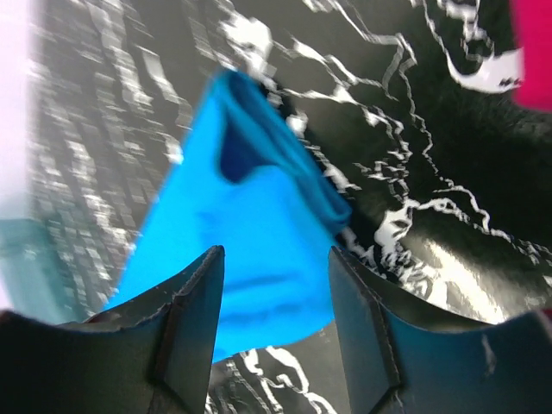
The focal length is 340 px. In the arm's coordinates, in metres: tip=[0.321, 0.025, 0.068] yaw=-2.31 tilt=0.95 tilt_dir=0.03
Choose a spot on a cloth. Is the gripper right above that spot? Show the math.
Cloth: at (247, 191)
Spot straight below the gripper: (338, 230)
Offset right in the picture ≈ -0.062 m
Offset up in the picture ≈ 0.015 m
Picture right, in the arm's axes = (cos(yaw), sin(yaw)) = (cos(-2.31), sin(-2.31)) = (-0.674, -0.739)
Picture up, in the arm's axes = (-sin(yaw), cos(yaw)) = (0.739, -0.674)
Move = offset right · picture right + offset up · picture up = -0.062 · (-0.674, -0.739) + 0.015 · (0.739, -0.674) = (0.053, 0.036) m
Goal = tip + move = (0.321, 0.025) + (0.053, 0.036) = (0.374, 0.061) m
Length of the move = √(0.053² + 0.036²) = 0.064 m
Lined up (within 0.02 m)? 0.064 ≥ 0.02, so no
